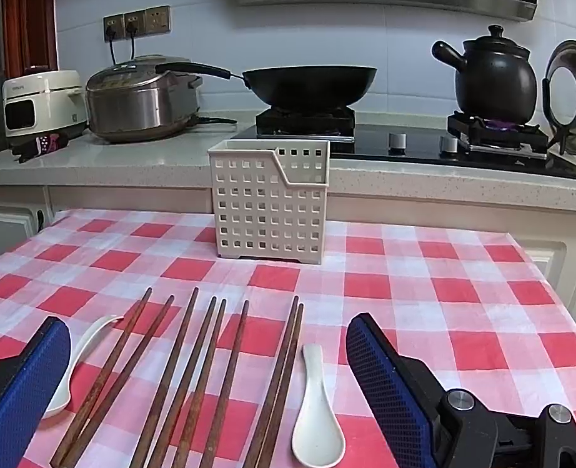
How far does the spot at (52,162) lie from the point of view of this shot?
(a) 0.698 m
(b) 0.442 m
a
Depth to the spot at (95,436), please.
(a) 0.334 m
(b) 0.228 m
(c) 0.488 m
b
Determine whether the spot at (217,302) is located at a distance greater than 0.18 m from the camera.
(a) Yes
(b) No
a
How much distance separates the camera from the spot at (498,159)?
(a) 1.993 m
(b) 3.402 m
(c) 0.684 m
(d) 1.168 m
c
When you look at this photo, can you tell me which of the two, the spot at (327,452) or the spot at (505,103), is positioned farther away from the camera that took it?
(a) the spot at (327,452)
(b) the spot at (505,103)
b
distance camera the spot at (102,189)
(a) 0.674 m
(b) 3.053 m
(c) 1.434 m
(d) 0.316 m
a
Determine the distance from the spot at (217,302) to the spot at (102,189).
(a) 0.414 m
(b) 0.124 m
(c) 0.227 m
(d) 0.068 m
a
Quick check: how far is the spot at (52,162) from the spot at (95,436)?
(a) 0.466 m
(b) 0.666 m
b
